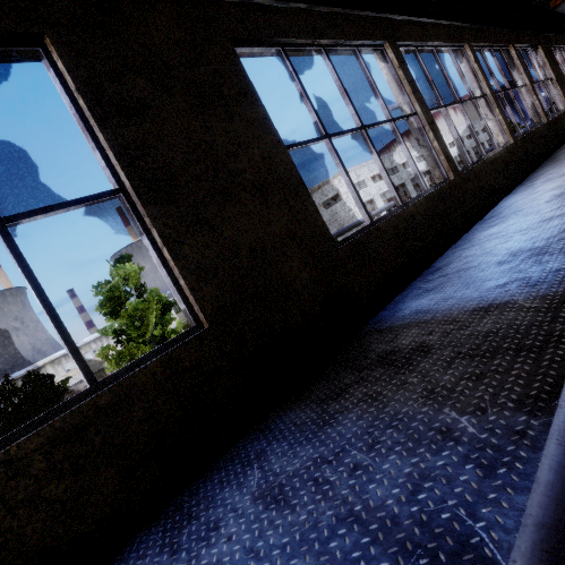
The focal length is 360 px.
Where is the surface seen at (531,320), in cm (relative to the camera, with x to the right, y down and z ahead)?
(159, 25, 244)

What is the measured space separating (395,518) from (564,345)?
133cm

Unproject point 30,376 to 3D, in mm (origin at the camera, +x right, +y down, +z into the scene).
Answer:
(-11253, 4182, 15205)

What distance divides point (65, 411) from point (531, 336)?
294cm

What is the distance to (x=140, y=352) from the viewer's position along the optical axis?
18249 mm

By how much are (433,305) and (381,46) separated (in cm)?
517

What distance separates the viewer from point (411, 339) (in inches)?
123

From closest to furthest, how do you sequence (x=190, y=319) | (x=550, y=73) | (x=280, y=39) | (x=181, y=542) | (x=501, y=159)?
(x=181, y=542)
(x=190, y=319)
(x=280, y=39)
(x=501, y=159)
(x=550, y=73)

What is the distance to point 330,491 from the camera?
176 cm

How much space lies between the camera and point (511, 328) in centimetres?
247

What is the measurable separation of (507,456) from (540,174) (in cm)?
919

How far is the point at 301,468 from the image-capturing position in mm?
2065

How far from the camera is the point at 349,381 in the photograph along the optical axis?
292cm

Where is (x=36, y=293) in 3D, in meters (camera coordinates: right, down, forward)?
(-1.66, 0.08, 2.33)

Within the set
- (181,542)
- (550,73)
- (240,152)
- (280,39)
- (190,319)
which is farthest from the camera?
(550,73)

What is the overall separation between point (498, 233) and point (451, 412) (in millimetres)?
4125

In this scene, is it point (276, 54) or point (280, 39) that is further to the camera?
point (276, 54)

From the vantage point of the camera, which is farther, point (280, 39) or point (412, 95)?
point (412, 95)

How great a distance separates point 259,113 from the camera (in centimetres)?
409

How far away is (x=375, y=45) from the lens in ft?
21.2

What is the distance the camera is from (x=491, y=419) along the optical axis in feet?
5.65

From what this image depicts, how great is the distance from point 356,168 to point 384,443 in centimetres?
4727
